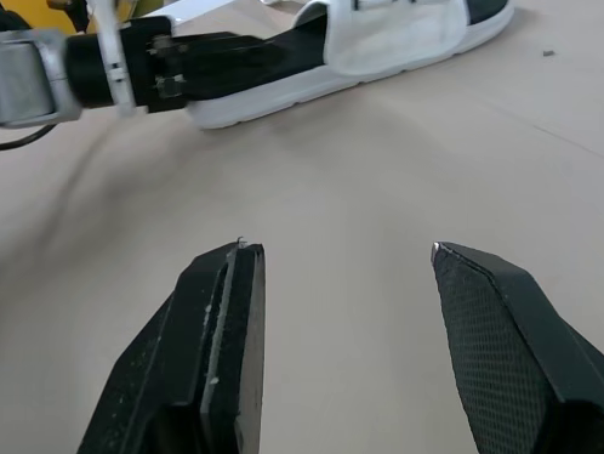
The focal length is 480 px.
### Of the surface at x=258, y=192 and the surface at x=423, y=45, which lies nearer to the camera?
The surface at x=258, y=192.

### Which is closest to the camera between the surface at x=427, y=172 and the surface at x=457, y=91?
The surface at x=427, y=172.

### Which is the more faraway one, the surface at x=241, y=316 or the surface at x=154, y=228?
The surface at x=154, y=228.

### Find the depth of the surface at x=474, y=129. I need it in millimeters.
291mm.

